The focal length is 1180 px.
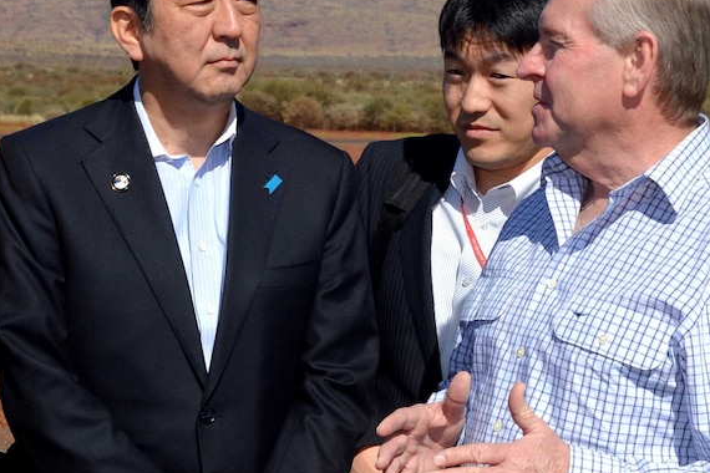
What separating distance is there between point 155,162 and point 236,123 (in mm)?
252

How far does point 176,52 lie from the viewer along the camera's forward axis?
2.87m

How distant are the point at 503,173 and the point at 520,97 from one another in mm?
230

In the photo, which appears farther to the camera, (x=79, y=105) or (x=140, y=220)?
(x=79, y=105)

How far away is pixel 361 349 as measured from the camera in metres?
3.02

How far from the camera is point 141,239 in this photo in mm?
2784

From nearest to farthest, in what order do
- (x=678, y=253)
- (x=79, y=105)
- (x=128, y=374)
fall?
1. (x=678, y=253)
2. (x=128, y=374)
3. (x=79, y=105)

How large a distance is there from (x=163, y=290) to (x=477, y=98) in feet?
3.38

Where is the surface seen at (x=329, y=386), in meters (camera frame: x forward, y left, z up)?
(2.93, 0.06, -0.37)

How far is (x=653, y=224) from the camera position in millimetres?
2414

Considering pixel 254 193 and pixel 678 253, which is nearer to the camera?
pixel 678 253

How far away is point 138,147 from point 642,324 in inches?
51.2

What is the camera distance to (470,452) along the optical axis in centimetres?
225

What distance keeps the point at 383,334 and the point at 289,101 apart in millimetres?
34456

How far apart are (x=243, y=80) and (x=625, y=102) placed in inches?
38.6

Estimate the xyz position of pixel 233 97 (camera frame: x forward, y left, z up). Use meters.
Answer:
(3.04, 0.31, 0.36)

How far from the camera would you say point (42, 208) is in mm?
2790

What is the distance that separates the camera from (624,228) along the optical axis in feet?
8.05

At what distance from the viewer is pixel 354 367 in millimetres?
2981

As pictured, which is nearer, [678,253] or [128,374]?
[678,253]

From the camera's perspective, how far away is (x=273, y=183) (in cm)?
296

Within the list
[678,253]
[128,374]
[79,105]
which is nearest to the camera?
[678,253]

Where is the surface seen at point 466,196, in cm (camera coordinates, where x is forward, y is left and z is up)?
(336, -32, 12)
